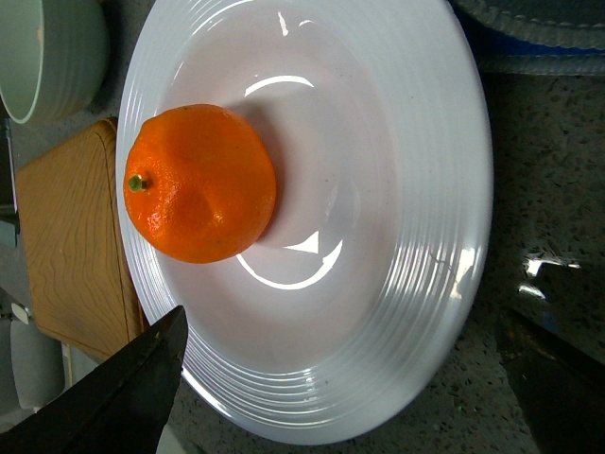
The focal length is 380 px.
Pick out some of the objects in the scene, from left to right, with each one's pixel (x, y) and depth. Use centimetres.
1. light green cup: [54, 54]; 25.3 cm
2. brown wooden board: [83, 296]; 36.5 cm
3. white plate: [416, 200]; 11.8 cm

